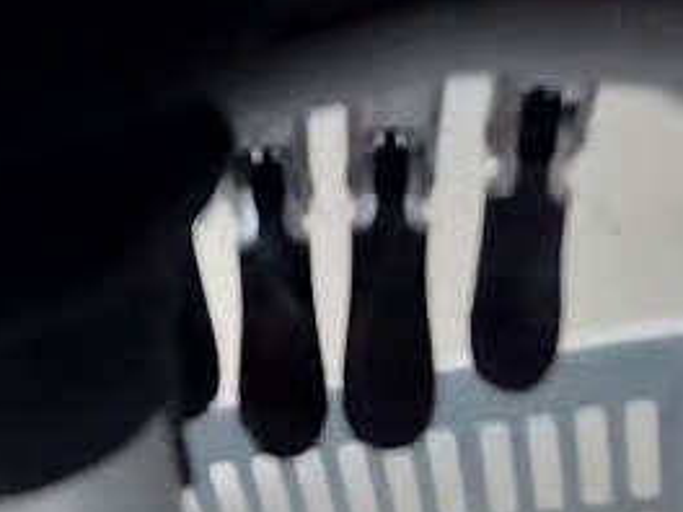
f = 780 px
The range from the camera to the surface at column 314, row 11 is 3 inches.
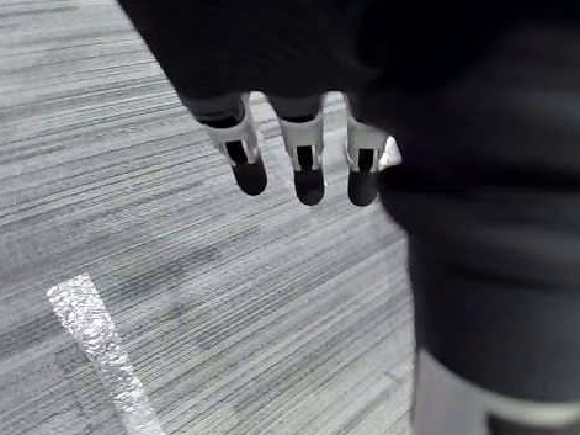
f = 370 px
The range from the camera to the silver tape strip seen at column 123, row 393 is 19 inches.
